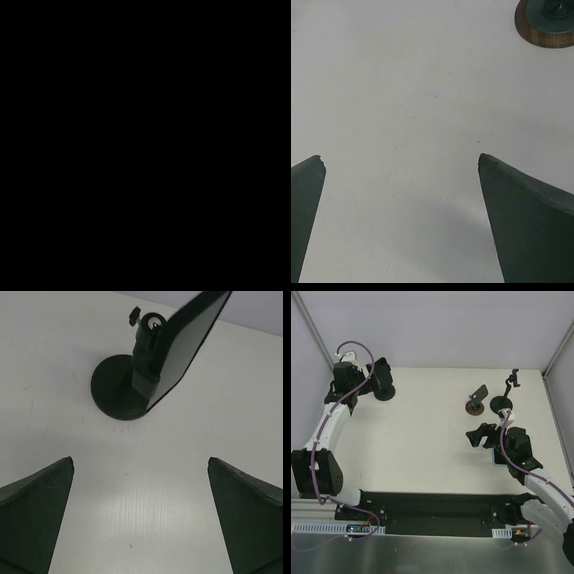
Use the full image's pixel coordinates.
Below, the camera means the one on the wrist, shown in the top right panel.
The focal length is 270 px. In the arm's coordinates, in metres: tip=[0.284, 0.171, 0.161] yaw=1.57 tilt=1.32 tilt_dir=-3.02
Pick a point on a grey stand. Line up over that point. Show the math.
Grey stand: at (562, 2)
Spot straight below the gripper: (466, 198)
Error right in the image ≈ 0.128 m
Error up in the image ≈ 0.194 m
Image right, in the arm's axes = (cos(yaw), sin(yaw)) = (cos(1.57), sin(1.57)) = (0.001, 1.000)
Image up, in the arm's axes = (-sin(yaw), cos(yaw)) = (-1.000, 0.001)
Move = error right × image right + error up × image up = 0.128 × (0.001, 1.000) + 0.194 × (-1.000, 0.001) = (-0.194, 0.128) m
New position = tip + move = (0.284, 0.171) + (-0.194, 0.128) = (0.090, 0.299) m
Distance to move = √((-0.194)² + 0.128²) = 0.232 m
Lined up to begin with (within 0.02 m)? 0.232 ≥ 0.02, so no
